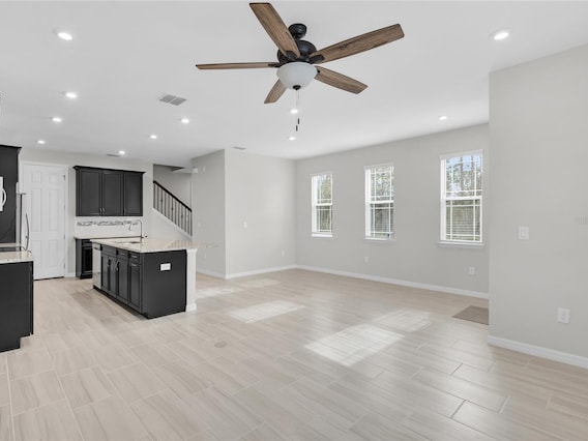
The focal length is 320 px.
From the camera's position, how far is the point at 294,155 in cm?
795

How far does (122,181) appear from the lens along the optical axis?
24.8ft

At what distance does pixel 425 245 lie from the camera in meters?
6.11

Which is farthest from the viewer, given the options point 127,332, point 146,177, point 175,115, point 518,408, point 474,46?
point 146,177

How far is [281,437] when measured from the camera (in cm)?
197

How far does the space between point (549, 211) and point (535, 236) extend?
26 cm

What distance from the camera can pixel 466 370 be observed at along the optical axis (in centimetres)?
292

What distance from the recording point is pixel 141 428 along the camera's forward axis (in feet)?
6.59

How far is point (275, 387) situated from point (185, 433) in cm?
77

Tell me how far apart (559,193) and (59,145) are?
26.4ft

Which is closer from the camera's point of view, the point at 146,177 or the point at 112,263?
the point at 112,263

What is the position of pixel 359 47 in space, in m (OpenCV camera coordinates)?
(0.45, -1.19, 2.23)

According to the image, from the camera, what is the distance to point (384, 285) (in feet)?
21.2

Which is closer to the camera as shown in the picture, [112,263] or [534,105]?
[534,105]

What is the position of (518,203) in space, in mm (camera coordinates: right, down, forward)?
(2265, -172, 3346)

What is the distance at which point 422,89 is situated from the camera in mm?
3855

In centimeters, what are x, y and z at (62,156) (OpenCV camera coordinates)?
(-521, -143, 697)

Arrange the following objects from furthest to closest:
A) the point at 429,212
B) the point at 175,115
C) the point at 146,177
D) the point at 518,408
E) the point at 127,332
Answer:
the point at 146,177
the point at 429,212
the point at 175,115
the point at 127,332
the point at 518,408

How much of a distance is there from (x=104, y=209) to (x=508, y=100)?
777cm

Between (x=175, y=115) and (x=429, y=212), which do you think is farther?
(x=429, y=212)

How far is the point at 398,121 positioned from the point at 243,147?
3236mm

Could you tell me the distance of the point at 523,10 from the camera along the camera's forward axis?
2432mm

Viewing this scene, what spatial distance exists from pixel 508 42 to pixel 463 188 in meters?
3.19
